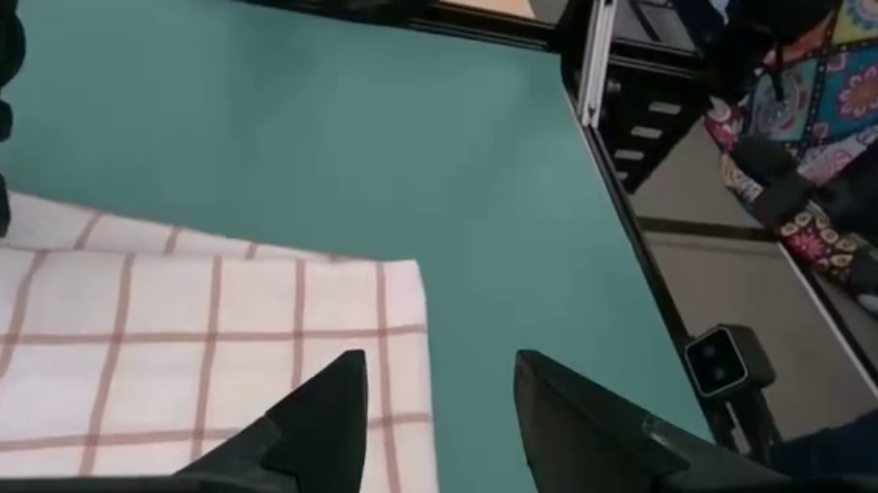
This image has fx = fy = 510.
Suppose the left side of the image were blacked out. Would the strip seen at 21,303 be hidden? yes
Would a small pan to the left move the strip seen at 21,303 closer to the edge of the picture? no
